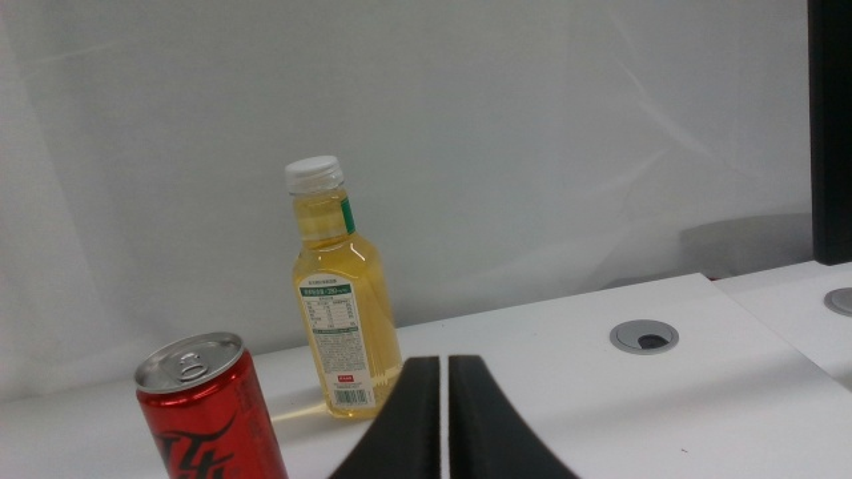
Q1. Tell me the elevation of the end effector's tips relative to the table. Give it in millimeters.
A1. 212

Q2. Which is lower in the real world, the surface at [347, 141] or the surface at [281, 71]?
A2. surface at [347, 141]

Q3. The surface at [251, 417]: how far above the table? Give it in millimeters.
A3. 98

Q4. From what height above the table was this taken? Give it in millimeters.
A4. 283

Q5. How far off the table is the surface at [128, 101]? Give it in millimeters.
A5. 261

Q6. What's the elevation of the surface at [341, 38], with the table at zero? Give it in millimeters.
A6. 282

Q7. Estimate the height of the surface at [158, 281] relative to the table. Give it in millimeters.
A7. 92

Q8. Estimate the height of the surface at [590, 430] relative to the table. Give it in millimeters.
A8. 0

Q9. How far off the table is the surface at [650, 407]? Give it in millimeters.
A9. 0

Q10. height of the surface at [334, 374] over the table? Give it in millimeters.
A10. 43

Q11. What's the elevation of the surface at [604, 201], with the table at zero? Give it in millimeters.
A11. 81

